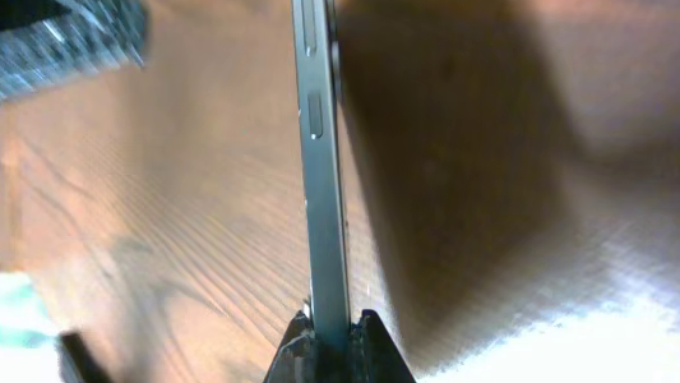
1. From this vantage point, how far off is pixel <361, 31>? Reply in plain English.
Pixel <361, 31> lies at roughly 169 mm from the camera.
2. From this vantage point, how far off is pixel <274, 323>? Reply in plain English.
Pixel <274, 323> lies at roughly 223 mm from the camera.
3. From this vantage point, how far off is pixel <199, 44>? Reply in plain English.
Pixel <199, 44> lies at roughly 253 mm from the camera.
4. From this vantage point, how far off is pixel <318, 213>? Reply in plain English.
Pixel <318, 213> lies at roughly 86 mm from the camera.
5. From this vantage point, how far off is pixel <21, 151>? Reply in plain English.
Pixel <21, 151> lies at roughly 654 mm from the camera.
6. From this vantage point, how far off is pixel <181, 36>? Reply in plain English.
Pixel <181, 36> lies at roughly 268 mm from the camera.
